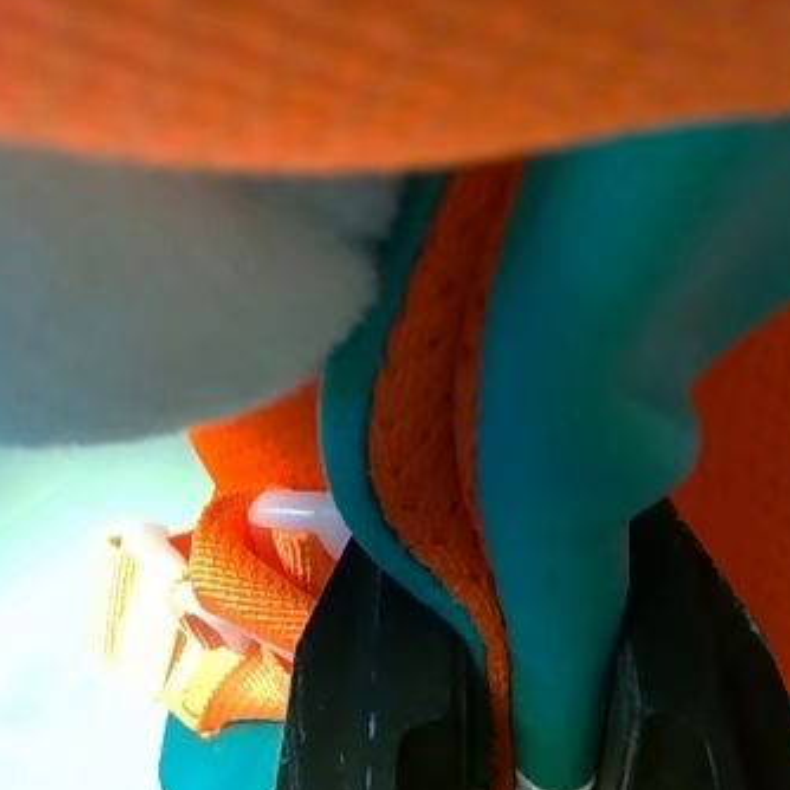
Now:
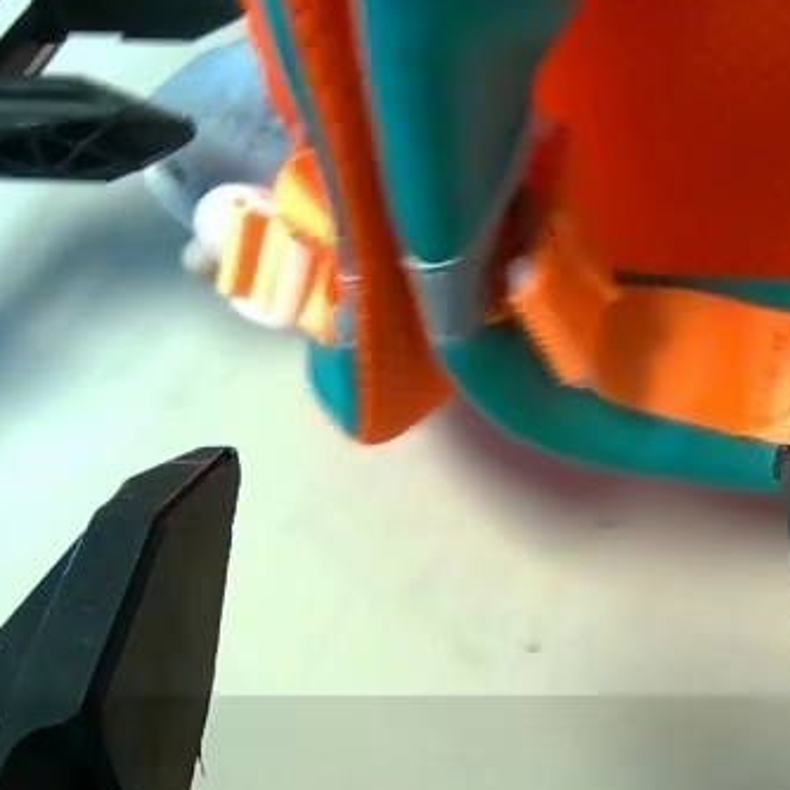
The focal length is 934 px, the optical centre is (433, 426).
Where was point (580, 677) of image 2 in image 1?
out of view
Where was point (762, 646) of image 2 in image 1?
out of view
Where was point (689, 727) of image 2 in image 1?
out of view
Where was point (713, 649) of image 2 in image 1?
out of view
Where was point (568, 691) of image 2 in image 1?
out of view
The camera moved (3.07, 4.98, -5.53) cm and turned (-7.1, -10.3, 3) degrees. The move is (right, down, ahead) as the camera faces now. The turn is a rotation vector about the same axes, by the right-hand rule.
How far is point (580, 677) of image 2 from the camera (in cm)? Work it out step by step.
Match in image 1: out of view, so can't triangulate
Depth by eye: about 21.1 cm
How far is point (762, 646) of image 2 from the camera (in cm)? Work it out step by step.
Match in image 1: out of view, so can't triangulate
Depth by eye: about 19.9 cm
